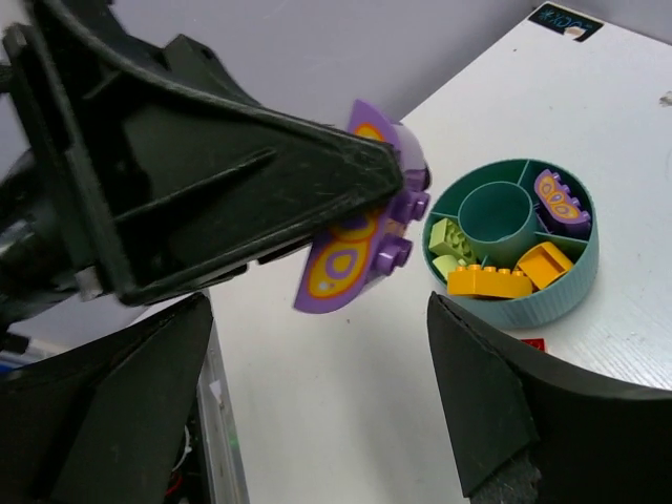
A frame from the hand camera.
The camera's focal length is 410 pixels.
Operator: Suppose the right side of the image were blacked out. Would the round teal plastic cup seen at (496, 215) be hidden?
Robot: yes
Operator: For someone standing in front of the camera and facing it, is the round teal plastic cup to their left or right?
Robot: left
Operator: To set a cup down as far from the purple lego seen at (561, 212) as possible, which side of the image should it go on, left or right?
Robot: left
